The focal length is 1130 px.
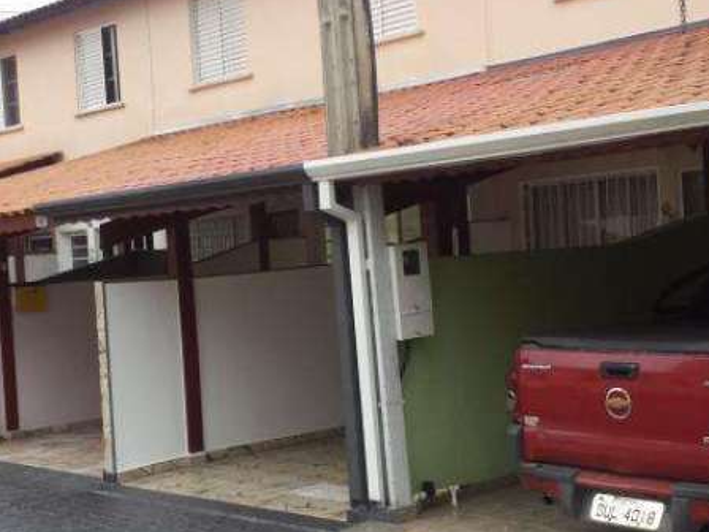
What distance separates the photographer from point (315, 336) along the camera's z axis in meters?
12.0

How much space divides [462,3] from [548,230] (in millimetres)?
2704

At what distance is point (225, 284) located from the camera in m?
11.2

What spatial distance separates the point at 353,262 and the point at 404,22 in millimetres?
5886

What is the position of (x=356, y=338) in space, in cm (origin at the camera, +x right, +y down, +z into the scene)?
(2, 52, 810)

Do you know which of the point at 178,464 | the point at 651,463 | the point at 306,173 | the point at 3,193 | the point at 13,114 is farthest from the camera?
the point at 13,114

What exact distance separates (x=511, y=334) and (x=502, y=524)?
1724 millimetres

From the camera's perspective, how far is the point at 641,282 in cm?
1011

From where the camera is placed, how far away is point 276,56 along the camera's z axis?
14.6 m

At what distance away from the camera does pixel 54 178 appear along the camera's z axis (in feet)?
45.5

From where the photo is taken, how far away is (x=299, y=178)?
789cm

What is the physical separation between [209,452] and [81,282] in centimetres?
377

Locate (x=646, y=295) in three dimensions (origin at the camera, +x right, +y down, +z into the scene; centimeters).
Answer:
(260, 26, 1015)

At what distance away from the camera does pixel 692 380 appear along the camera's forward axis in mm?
6111

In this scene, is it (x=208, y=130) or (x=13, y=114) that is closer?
(x=208, y=130)

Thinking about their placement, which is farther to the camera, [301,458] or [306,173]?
[301,458]

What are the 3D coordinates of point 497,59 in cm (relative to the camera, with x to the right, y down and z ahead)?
(153, -222, 1222)

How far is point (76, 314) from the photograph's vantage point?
13638 millimetres

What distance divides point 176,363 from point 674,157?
557 cm

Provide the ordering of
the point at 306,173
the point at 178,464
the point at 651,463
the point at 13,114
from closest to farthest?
the point at 651,463 < the point at 306,173 < the point at 178,464 < the point at 13,114

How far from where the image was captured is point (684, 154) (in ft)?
39.0

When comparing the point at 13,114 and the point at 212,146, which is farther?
the point at 13,114

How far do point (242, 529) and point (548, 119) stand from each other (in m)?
3.69
